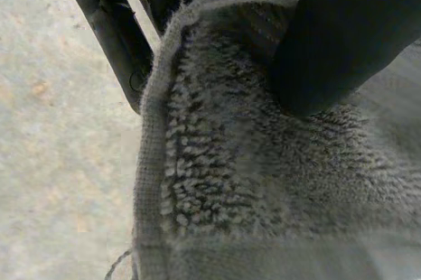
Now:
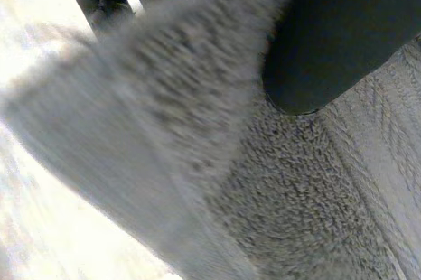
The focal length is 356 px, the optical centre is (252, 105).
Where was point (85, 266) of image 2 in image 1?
out of view
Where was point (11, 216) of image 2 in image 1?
out of view
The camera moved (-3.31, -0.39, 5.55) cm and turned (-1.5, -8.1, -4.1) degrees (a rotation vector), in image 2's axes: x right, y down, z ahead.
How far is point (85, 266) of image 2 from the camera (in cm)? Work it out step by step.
Same point in image 1: out of view, so can't triangulate
Estimated depth ≈ 63.9 cm
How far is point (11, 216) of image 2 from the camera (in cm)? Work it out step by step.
Same point in image 1: out of view, so can't triangulate
Estimated depth ≈ 60.7 cm
